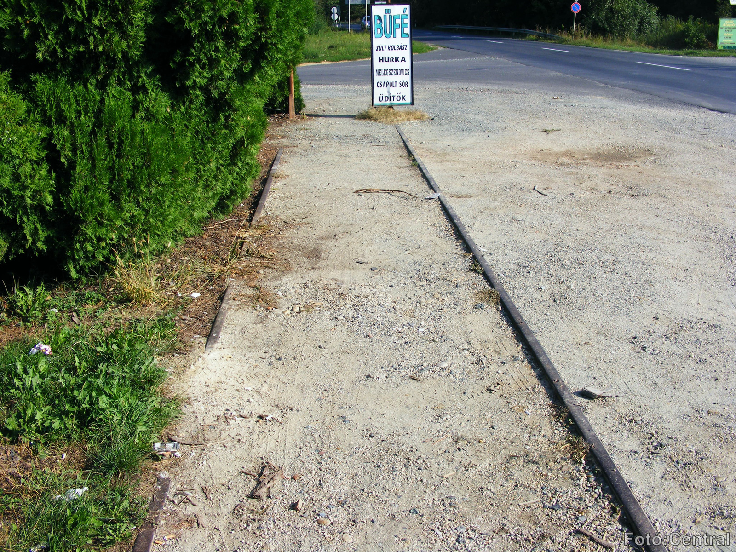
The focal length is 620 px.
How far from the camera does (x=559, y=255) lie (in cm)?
576

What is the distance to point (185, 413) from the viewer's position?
137 inches

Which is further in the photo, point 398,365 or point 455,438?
point 398,365

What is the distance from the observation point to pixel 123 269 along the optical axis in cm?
480

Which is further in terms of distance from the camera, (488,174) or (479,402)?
(488,174)

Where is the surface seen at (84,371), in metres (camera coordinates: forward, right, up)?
(3.56, -1.63, -0.55)

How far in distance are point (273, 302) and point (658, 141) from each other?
8134 mm

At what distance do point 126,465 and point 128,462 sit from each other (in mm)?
17

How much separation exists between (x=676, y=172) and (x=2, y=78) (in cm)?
799

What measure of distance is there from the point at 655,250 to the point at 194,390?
439 cm

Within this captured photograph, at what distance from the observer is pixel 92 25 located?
4.52 metres

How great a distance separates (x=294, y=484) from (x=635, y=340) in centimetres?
259

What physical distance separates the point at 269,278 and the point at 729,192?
5.82m

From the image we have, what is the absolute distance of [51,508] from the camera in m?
2.68

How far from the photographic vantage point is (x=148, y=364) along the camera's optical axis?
360 cm

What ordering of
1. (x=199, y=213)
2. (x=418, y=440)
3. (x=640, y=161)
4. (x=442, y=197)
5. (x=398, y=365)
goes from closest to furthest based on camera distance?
(x=418, y=440) → (x=398, y=365) → (x=199, y=213) → (x=442, y=197) → (x=640, y=161)

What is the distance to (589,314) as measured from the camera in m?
4.62

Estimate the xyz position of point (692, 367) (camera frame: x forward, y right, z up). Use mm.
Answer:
(3938, 2054, -579)

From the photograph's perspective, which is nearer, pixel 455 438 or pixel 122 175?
pixel 455 438

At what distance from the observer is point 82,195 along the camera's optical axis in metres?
4.43

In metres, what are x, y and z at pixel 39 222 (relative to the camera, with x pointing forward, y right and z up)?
(4.46, -2.36, 0.39)

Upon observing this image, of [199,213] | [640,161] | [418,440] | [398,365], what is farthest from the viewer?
[640,161]

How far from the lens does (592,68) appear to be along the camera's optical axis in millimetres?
21453
